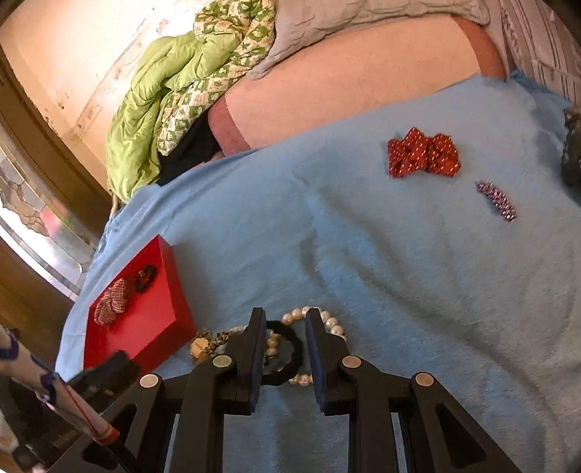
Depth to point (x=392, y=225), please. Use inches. 8.8 in
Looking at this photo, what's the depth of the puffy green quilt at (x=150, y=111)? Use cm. 59.2 cm
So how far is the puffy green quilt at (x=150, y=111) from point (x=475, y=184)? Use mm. 819 mm
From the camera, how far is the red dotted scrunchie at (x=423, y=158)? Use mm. 227 mm
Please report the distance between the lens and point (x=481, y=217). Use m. 0.177 m
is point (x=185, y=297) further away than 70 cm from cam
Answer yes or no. no
